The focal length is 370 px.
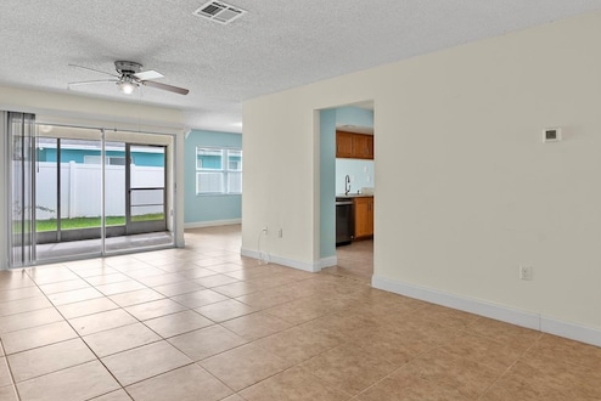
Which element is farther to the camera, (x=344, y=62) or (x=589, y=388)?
(x=344, y=62)

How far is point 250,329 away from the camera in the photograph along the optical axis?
10.5 ft

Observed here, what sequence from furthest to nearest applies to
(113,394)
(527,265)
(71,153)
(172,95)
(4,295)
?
(71,153) > (172,95) > (4,295) > (527,265) > (113,394)

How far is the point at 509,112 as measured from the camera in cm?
339

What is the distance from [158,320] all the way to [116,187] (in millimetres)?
4653

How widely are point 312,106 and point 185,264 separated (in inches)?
119

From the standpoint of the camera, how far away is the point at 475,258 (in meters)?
3.67

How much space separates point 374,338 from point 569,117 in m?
2.41

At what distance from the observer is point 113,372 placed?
2465 millimetres

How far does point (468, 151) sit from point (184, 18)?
289cm

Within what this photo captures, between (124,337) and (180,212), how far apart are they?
4.25 m

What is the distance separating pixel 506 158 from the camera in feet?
11.2

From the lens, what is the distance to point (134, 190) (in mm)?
7646

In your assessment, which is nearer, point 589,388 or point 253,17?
point 589,388

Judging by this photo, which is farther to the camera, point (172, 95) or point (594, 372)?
point (172, 95)

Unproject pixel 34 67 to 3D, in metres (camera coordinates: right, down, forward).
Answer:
(-3.14, -1.57, 4.11)

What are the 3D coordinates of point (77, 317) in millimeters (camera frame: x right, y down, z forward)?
(-2087, 1091, 3400)

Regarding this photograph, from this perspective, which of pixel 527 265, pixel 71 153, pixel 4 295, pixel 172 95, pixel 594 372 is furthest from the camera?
pixel 71 153

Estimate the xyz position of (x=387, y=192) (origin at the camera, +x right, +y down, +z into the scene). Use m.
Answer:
(1.00, -0.10, 4.31)

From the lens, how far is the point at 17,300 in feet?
12.6

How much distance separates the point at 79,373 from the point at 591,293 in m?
3.82

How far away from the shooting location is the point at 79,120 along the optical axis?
18.8ft

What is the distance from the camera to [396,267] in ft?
14.1
